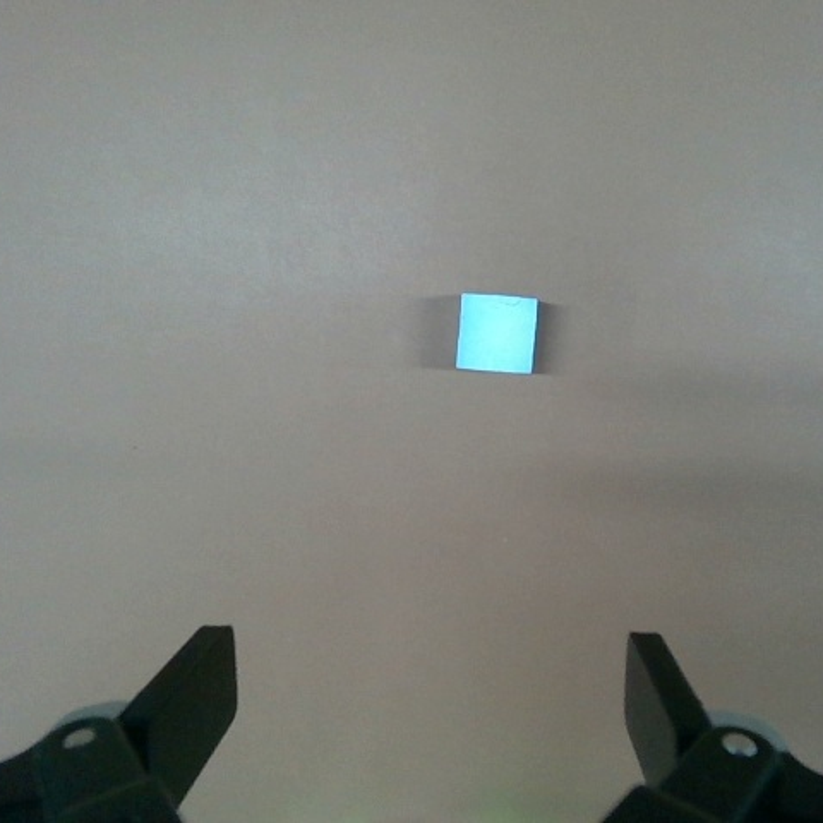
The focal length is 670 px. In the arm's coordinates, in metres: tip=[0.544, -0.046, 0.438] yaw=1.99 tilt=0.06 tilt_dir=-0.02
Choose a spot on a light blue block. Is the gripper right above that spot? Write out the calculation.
Light blue block: at (496, 342)
Where the gripper would land: (474, 419)
Error right in the picture ≈ 0.020 m
Error up in the picture ≈ 0.070 m
Picture right, in the arm's axes = (cos(yaw), sin(yaw)) = (cos(1.99), sin(1.99)) = (-0.407, 0.913)
Picture up, in the arm's axes = (-sin(yaw), cos(yaw)) = (-0.913, -0.407)
Move = error right * picture right + error up * picture up = 0.020 * (-0.407, 0.913) + 0.070 * (-0.913, -0.407) = (-0.072, -0.010) m
New position = tip + move = (0.544, -0.046) + (-0.072, -0.010) = (0.472, -0.056) m
Length of the move = sqrt((-0.072)^2 + (-0.010)^2) = 0.073 m
Lined up (within 0.02 m)? 0.073 >= 0.02, so no
